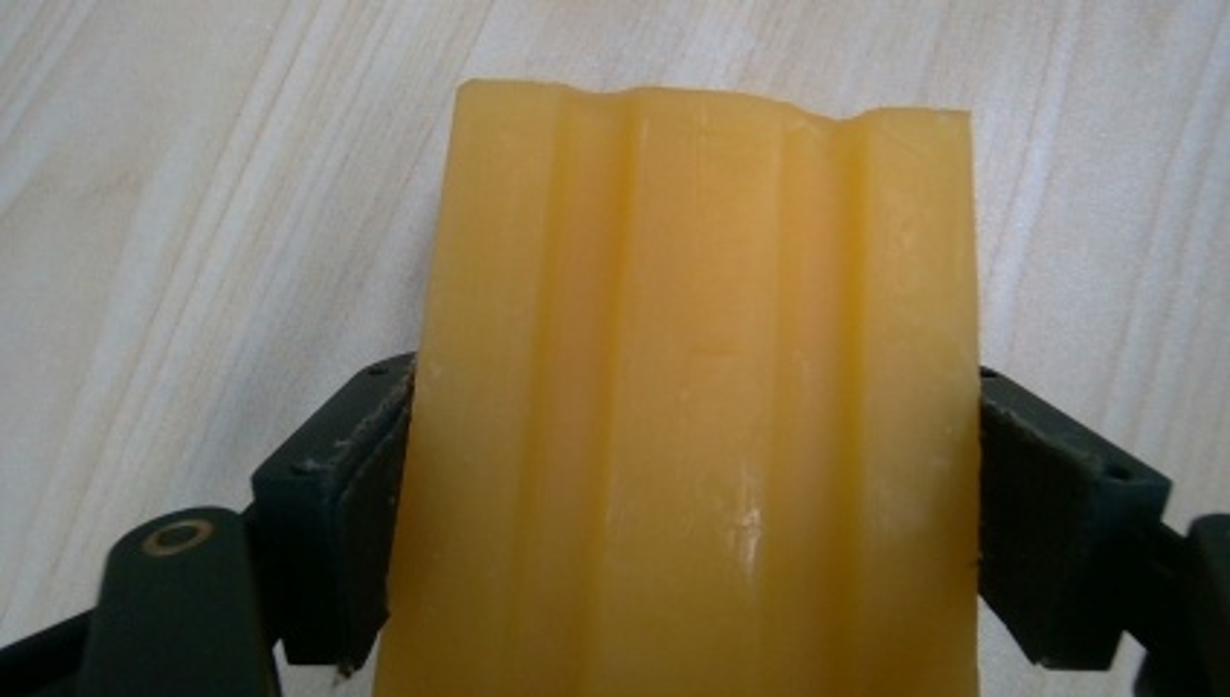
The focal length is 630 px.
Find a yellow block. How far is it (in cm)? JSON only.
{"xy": [697, 422], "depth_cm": 6.8}
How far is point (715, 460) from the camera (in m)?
0.067
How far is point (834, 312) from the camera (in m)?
0.075
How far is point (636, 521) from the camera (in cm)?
6.7
